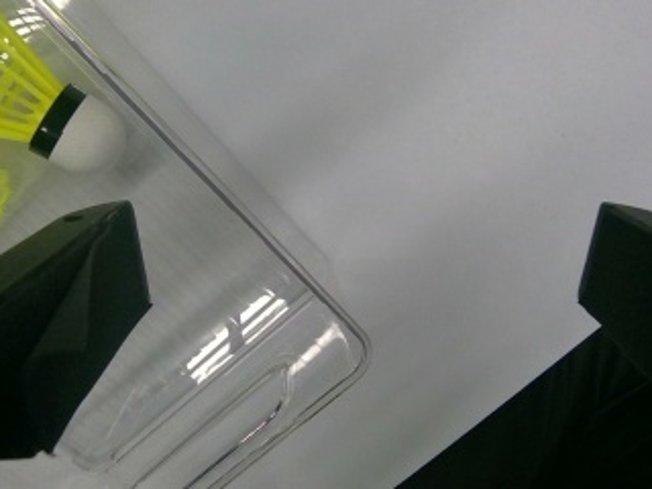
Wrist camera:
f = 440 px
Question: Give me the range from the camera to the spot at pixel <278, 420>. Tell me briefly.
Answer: Its depth is about 21.9 centimetres.

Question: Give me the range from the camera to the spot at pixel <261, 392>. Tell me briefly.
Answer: Its depth is about 21.3 centimetres.

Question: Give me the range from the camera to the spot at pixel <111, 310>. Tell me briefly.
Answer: Its depth is about 8.0 centimetres.

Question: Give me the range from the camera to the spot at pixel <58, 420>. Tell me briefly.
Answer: Its depth is about 6.7 centimetres.

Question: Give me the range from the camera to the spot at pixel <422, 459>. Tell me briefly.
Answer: Its depth is about 23.8 centimetres.

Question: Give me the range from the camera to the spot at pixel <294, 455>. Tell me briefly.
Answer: Its depth is about 22.7 centimetres.

